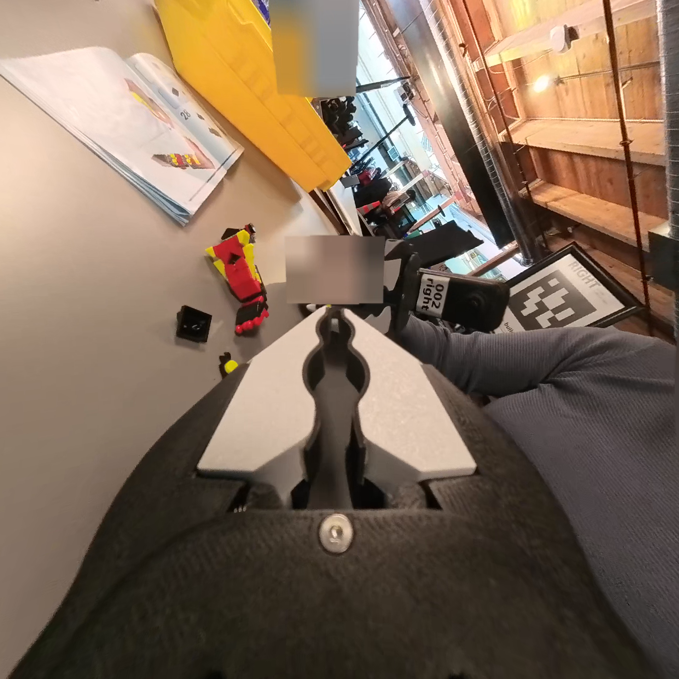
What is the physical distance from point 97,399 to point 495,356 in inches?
17.23

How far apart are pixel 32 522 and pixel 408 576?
10.0 cm

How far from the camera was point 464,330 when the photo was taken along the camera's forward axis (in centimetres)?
86.3

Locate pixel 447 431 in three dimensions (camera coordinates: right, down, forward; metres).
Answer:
(0.028, 0.024, 0.073)

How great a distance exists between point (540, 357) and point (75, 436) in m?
0.458

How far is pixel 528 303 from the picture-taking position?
80.7 cm

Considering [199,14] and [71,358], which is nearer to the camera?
[71,358]

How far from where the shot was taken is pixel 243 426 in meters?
0.074

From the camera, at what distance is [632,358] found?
31.5cm

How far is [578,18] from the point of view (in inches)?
111.32

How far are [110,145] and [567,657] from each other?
27.2 centimetres

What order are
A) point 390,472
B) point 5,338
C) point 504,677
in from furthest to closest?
point 5,338 → point 390,472 → point 504,677

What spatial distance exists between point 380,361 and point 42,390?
0.111m

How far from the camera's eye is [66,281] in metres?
0.116

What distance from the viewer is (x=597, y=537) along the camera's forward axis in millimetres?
230

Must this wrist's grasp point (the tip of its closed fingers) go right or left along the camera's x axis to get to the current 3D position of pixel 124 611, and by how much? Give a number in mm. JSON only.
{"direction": "left", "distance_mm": 32}

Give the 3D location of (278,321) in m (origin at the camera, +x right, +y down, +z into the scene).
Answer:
(-0.051, -0.015, 0.237)

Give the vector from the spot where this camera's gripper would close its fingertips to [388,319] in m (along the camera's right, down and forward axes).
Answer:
(0.042, -0.003, 0.095)

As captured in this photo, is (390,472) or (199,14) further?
(199,14)

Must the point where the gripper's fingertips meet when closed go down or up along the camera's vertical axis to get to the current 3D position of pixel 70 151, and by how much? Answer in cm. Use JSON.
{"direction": "up", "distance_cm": 8.5}

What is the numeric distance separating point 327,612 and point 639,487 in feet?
1.076

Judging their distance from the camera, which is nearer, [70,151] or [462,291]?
[70,151]

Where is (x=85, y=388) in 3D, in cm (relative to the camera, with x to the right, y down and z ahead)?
(-9.1, 1.8, 10.2)

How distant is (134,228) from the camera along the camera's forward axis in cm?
16.1

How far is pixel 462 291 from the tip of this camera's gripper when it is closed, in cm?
15.9

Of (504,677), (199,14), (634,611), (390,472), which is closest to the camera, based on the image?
(504,677)

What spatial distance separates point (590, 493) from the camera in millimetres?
251
